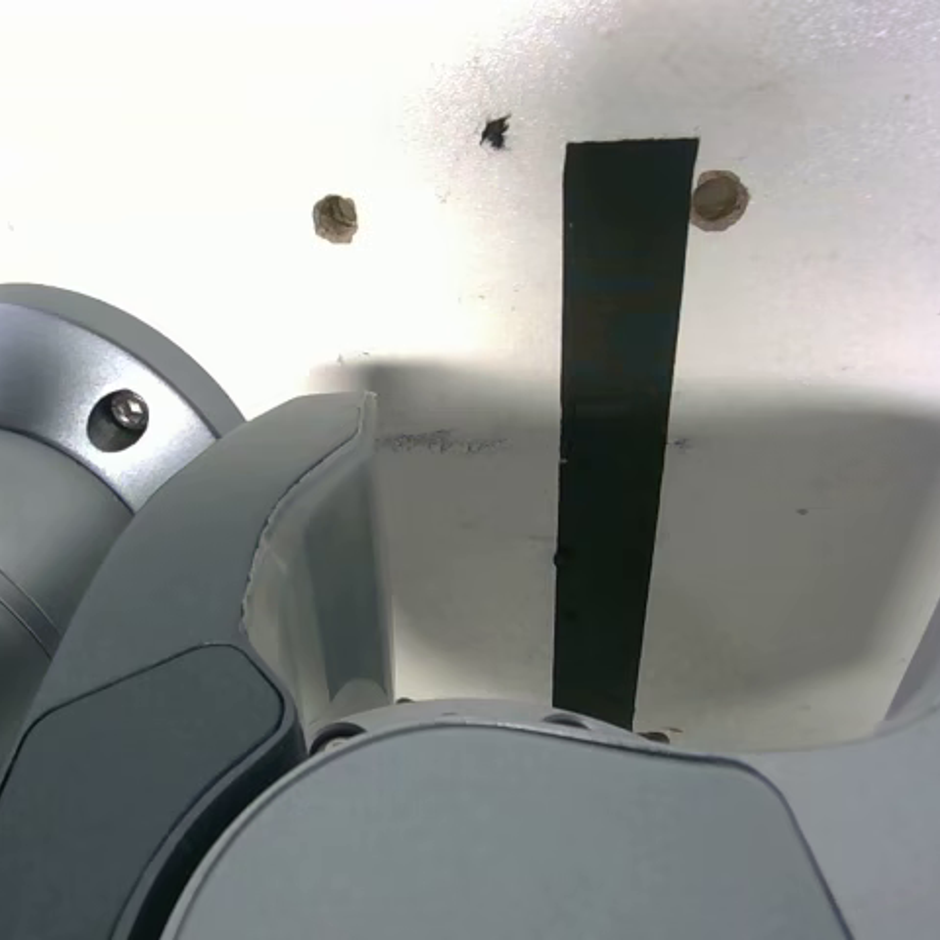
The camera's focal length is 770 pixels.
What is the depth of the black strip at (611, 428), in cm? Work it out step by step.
Real size ≈ 2.0 cm
Endpoints: (561, 423), (666, 434)
Size in the image = √((666 − 561)² + (434 − 423)²) = 106 px
Depth = focal length × real size / size in the image = 770 × 2.0 / 106 = 14.5 cm
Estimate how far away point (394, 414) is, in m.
0.160
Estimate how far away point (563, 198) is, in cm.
12.7
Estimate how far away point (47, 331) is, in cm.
15.8
